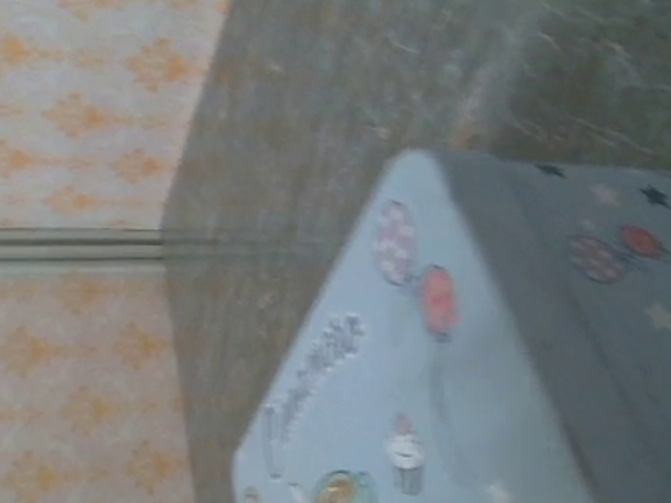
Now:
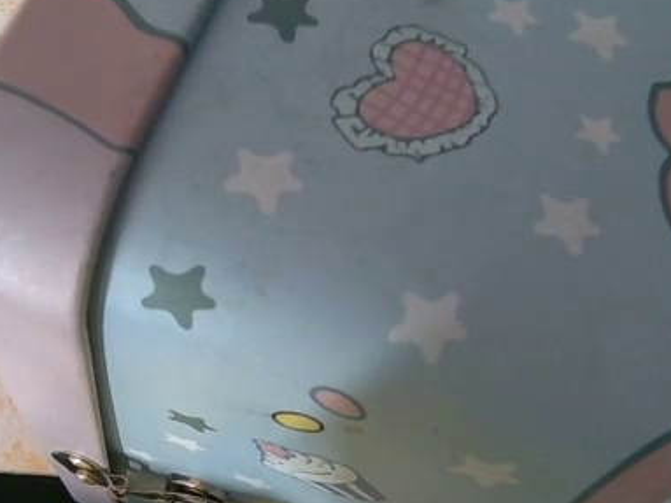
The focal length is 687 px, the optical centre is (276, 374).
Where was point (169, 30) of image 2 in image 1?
out of view
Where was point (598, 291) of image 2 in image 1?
out of view
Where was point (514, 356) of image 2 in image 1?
out of view
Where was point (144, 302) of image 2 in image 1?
out of view
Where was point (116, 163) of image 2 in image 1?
out of view
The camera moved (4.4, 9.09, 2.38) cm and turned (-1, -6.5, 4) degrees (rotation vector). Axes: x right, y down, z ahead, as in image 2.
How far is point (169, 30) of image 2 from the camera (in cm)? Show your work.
Same point in image 1: out of view, so can't triangulate
Estimated depth ≈ 6.1 cm
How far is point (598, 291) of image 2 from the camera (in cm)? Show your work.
Same point in image 1: out of view, so can't triangulate
Estimated depth ≈ 5.9 cm
